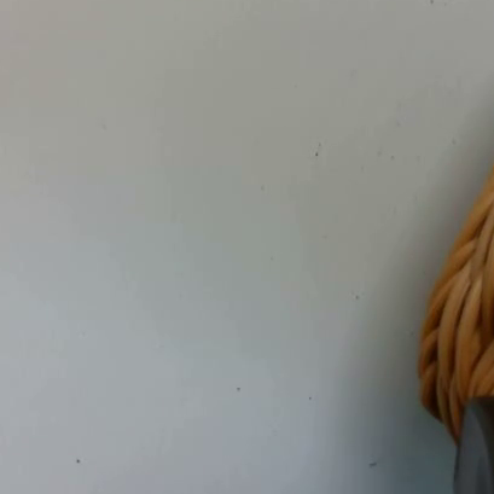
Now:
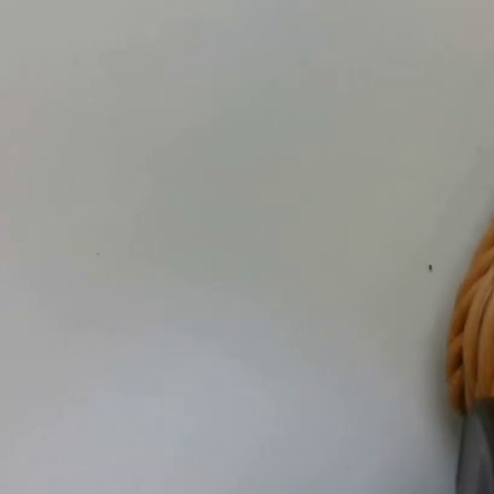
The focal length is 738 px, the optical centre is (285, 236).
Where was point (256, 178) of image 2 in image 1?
[96, 88]
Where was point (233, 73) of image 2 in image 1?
out of view
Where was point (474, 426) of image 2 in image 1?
on the gripper
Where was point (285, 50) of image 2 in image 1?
out of view
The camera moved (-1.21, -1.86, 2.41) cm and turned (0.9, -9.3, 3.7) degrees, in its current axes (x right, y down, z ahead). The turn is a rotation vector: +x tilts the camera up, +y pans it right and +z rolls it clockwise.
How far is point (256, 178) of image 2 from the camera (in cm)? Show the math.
Same point in image 1: (96, 88)
Lens distortion: small
Corrected for the turn = (96, 88) rotated by (-0.9, 9.3, -3.7) degrees = (211, 112)
Disparity in y = 112 − 178 = -66 px
Pixels from centre = 112 − 236 = -124 px
Depth = (focal length × move down − pixels from centre × move ahead) / disparity = (738 × (-1.86) − (-124) × 2.41) / (-66) = (-1372.68 − (-298.84)) / (-66) = -1073.84 / (-66) = 16.3 cm
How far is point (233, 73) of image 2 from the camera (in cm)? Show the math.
Same point in image 1: out of view, so can't triangulate
Depth ≈ 15.9 cm
